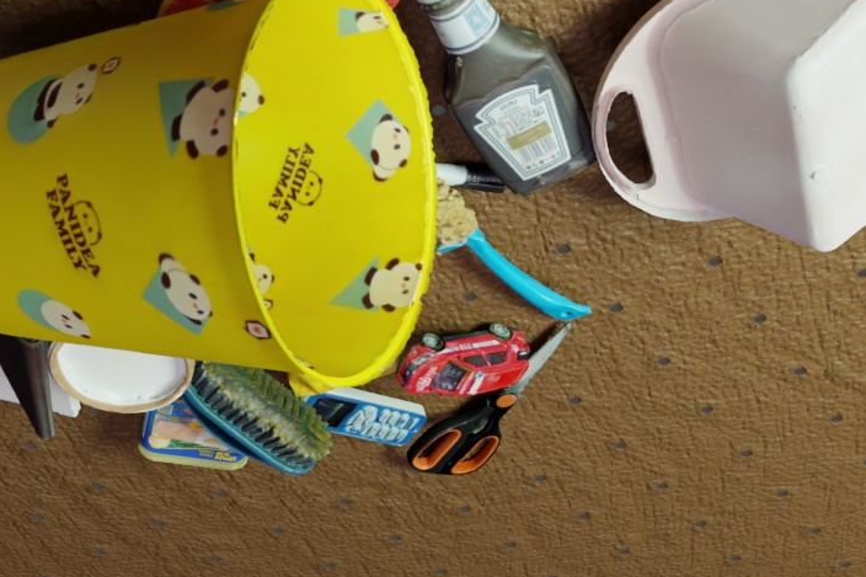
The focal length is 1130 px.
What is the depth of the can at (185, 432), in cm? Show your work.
Edge pixels: (138, 446), (248, 459)
Actual span ≈ 9.8 cm
Span in pixels = √((248 - 138)² + (459 - 446)²) = 111 px
Depth = focal length × actual span / span in pixels = 1130 × 9.8 / 111 = 99.8 cm
